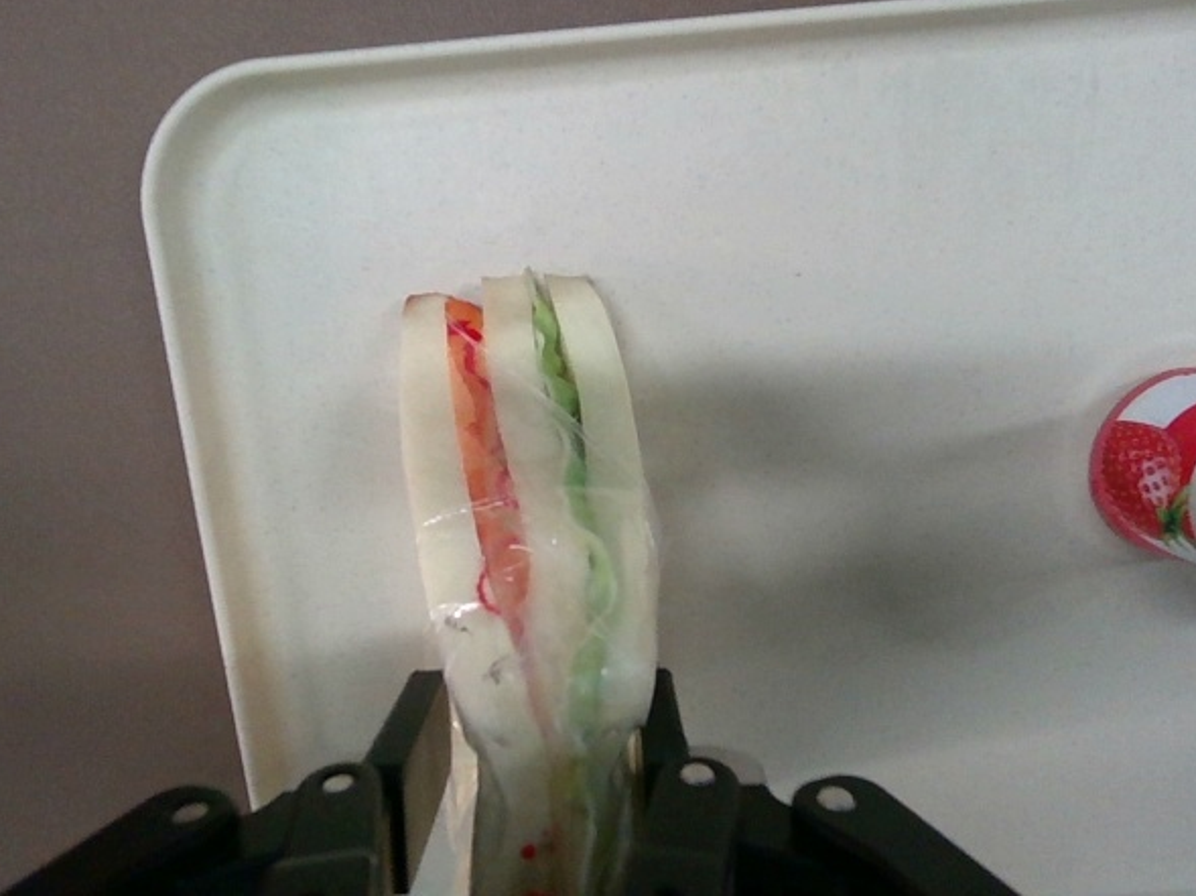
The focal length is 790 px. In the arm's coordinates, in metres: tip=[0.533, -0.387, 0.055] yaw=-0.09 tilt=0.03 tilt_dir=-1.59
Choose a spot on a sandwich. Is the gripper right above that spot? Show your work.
Sandwich: pixel (522, 571)
Going straight down, the gripper lands at: (532, 672)
Error right in the picture ≈ -0.001 m
Error up in the picture ≈ 0.029 m
Picture right, in the arm's axes = (cos(yaw), sin(yaw)) = (cos(-0.09), sin(-0.09)) = (0.996, -0.090)
Picture up, in the arm's axes = (-sin(yaw), cos(yaw)) = (0.090, 0.996)
Move = error right × picture right + error up × picture up = -0.001 × (0.996, -0.090) + 0.029 × (0.090, 0.996) = (0.002, 0.029) m
New position = tip + move = (0.533, -0.387) + (0.002, 0.029) = (0.535, -0.358) m
Distance to move = √(0.002² + 0.029²) = 0.029 m
Lined up (within 0.02 m)? 0.029 ≥ 0.02, so no
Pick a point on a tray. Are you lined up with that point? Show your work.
Tray: pixel (910, 208)
Going straight down, the gripper lands at: (532, 672)
Error right in the picture ≈ 0.093 m
Error up in the picture ≈ 0.096 m
Picture right, in the arm's axes = (cos(yaw), sin(yaw)) = (cos(-0.09), sin(-0.09)) = (0.996, -0.090)
Picture up, in the arm's axes = (-sin(yaw), cos(yaw)) = (0.090, 0.996)
Move = error right × picture right + error up × picture up = 0.093 × (0.996, -0.090) + 0.096 × (0.090, 0.996) = (0.101, 0.087) m
New position = tip + move = (0.533, -0.387) + (0.101, 0.087) = (0.634, -0.300) m
Distance to move = √(0.101² + 0.087²) = 0.133 m
Lined up (within 0.02 m)? 0.133 ≥ 0.02, so no
